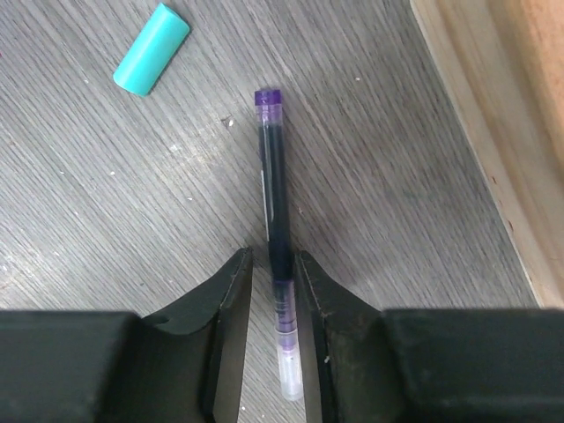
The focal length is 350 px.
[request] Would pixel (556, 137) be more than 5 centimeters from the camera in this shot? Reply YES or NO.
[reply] YES
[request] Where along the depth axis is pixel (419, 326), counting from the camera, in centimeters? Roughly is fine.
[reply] 3 centimeters
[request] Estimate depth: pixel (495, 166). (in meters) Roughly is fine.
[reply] 0.12 meters
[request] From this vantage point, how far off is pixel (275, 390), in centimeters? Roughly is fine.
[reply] 18 centimeters
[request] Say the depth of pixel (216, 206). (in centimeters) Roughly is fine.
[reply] 14 centimeters
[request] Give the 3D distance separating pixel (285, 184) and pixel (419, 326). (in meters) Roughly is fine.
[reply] 0.11 meters
